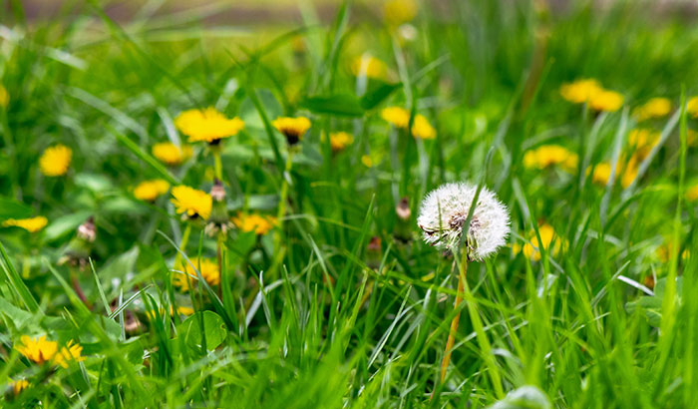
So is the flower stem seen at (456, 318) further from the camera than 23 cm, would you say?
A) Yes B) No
A
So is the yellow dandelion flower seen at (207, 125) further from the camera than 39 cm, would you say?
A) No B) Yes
B
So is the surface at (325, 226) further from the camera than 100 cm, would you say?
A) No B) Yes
A
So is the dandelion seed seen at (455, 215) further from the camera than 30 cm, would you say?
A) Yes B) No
A
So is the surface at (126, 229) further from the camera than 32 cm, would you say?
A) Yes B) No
A
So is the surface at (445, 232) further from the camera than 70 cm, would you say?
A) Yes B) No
B
